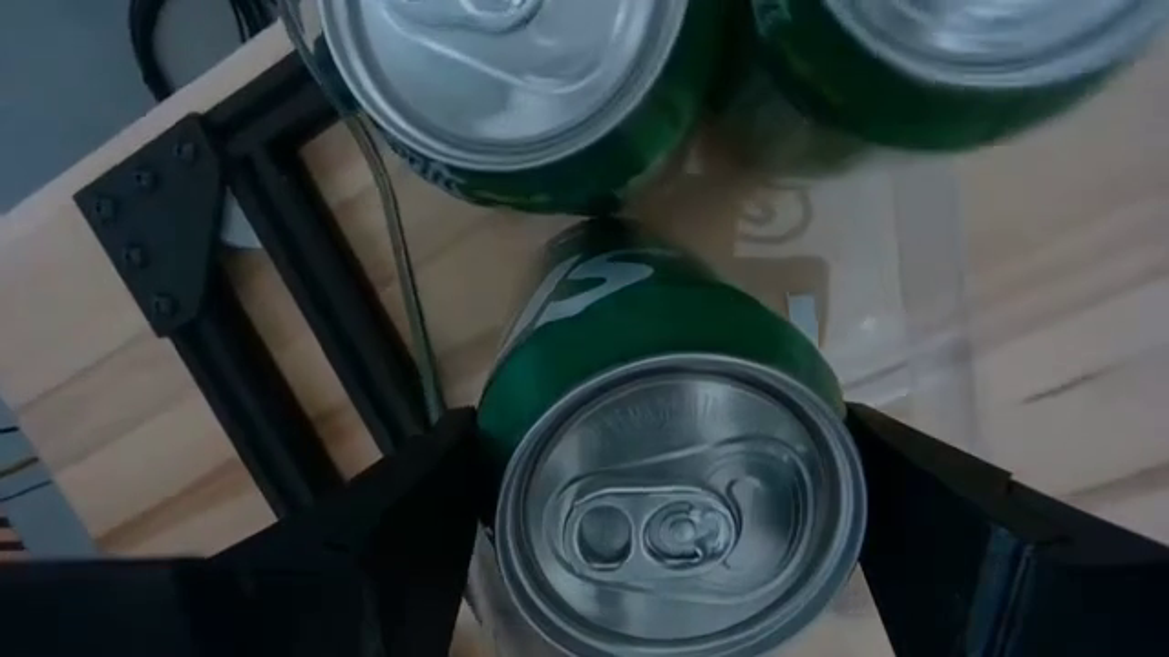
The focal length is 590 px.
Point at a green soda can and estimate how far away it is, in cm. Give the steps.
Position in the image: (680, 502)
Endpoints: (484, 438), (850, 438)
Size in pixels = 850 - 484 = 366 px
True size ≈ 5.3 cm
Distance from the camera = focal length × true size / size in pixels = 590 × 5.3 / 366 = 8.5 cm
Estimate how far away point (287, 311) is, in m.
0.234
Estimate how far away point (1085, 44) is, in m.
0.075
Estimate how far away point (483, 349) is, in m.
0.228
